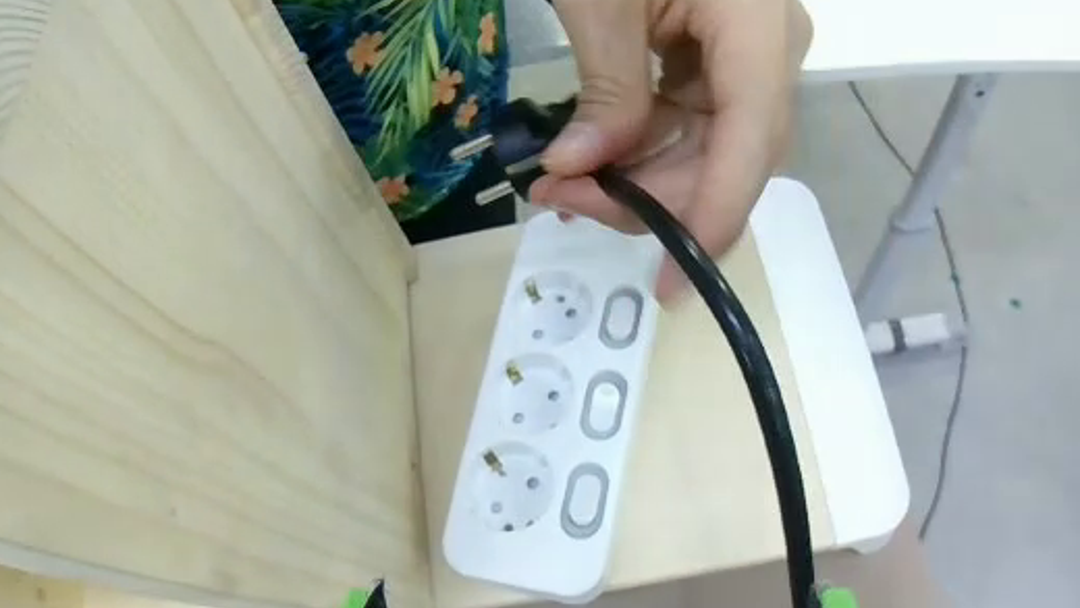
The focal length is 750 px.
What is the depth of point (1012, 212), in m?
1.403
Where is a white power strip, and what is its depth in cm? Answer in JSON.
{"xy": [534, 503], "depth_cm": 31.1}
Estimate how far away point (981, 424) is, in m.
1.263
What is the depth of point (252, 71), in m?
0.213
